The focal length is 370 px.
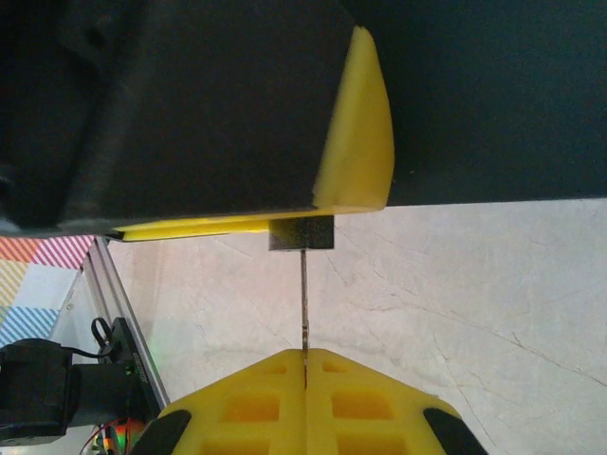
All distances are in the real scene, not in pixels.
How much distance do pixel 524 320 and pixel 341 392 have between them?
6.31 inches

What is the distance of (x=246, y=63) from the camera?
57 millimetres

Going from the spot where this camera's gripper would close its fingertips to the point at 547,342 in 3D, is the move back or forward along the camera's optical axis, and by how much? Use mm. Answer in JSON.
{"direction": "forward", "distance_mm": 87}

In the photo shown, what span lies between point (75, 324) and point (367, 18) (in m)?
0.68

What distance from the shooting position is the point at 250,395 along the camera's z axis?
0.234 feet

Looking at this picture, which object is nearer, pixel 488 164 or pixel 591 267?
pixel 488 164

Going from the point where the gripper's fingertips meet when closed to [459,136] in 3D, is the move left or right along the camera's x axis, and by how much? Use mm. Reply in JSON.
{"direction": "right", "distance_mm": 34}

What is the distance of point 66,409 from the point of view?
0.36 m

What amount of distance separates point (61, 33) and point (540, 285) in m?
0.21

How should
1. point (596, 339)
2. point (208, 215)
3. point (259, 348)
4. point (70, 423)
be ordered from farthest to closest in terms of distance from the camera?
1. point (70, 423)
2. point (259, 348)
3. point (596, 339)
4. point (208, 215)

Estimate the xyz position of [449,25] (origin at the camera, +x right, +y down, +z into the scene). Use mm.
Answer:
(30, -41, 74)

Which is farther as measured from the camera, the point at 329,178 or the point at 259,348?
the point at 259,348

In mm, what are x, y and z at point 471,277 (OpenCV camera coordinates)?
(99, 28, 212)

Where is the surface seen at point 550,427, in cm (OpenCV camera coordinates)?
(11.7, 9.2, 17.2)

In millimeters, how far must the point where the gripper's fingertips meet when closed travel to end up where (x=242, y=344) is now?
249

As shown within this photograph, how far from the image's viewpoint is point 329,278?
0.919 feet

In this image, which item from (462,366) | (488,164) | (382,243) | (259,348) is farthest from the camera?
(259,348)

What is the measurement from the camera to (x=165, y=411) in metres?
0.07

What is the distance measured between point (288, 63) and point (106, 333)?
1.666 feet

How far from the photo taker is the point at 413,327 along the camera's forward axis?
227 mm

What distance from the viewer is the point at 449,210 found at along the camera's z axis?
230mm

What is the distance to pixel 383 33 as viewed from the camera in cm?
8.3

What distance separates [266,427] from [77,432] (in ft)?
1.91

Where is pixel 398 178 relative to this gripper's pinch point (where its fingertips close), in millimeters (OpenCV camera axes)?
(25, -48, 5)

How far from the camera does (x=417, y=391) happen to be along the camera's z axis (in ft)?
0.23
